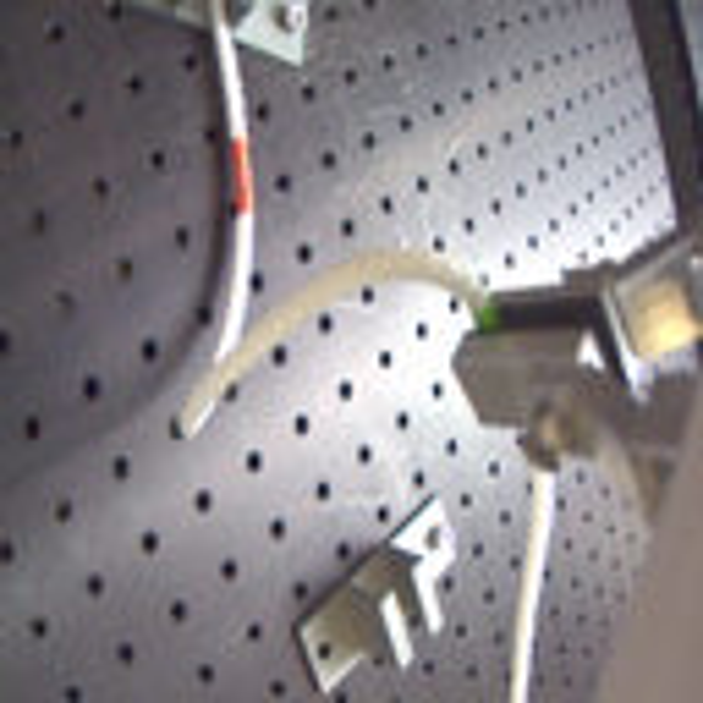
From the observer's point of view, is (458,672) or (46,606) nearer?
(46,606)

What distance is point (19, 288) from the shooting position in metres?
0.178

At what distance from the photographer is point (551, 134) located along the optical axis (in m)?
0.346

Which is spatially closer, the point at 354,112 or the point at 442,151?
the point at 354,112

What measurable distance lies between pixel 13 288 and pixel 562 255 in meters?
0.307

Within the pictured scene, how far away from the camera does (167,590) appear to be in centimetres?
21.1

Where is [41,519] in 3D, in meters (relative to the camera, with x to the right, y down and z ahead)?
(-0.113, 0.044, 0.183)

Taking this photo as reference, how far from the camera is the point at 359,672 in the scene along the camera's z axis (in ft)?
0.866

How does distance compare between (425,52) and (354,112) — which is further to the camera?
(425,52)

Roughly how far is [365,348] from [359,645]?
105 millimetres

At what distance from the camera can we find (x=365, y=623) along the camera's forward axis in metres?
0.250

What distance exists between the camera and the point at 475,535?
308 mm

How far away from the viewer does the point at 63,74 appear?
7.26 inches

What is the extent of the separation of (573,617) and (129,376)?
31.7cm

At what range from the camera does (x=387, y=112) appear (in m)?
0.269

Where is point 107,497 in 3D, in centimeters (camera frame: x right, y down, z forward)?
(-9.2, 3.9, 19.8)

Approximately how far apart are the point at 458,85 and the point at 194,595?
0.233 m
